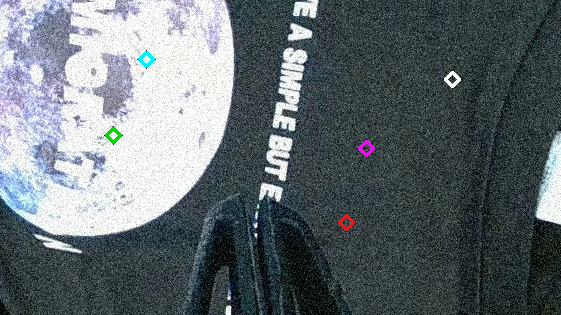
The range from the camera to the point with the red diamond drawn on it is 0.22m.
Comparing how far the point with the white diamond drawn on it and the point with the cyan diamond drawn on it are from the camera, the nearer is the point with the white diamond drawn on it.
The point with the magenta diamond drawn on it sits 0.21m from the camera.
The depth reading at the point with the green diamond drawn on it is 0.25m.
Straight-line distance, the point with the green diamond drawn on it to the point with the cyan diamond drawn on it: 0.03m.
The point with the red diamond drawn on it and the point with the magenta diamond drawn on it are 0.03m apart.
